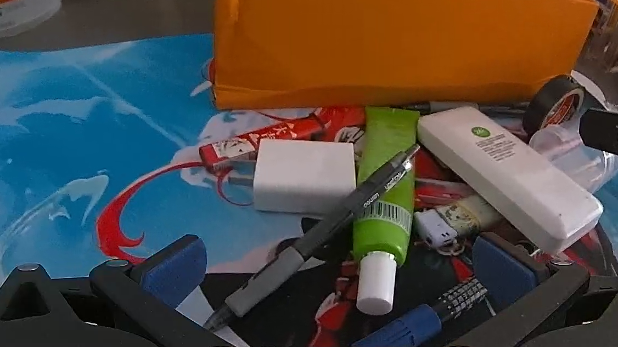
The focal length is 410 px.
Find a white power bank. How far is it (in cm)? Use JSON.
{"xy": [518, 181], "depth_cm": 21.5}
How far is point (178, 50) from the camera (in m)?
0.33
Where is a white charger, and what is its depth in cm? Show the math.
Location: (298, 176)
Edge pixels: (254, 175), (355, 179)
Span in the image = sqrt((355 - 254)**2 + (179 - 175)**2) = 101 px
Actual span ~ 5.2 cm
Distance = focal length * actual span / span in the image = 410 * 5.2 / 101 = 21.1 cm
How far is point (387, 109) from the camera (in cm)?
28.5
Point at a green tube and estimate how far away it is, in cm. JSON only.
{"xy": [381, 233], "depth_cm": 18.9}
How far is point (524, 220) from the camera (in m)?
0.20
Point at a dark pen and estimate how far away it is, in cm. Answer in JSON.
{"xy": [277, 273], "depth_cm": 17.2}
